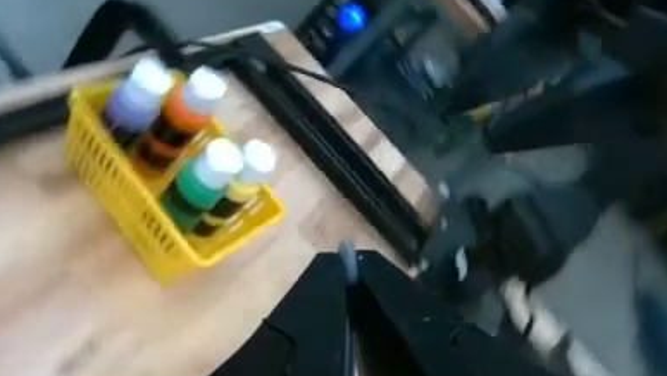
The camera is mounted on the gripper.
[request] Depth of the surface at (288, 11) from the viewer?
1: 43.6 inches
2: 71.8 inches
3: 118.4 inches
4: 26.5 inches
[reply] 3
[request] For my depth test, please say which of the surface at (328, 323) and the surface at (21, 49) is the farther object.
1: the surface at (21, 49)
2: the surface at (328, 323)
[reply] 1
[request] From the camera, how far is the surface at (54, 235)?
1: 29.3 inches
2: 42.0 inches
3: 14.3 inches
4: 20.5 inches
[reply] 3
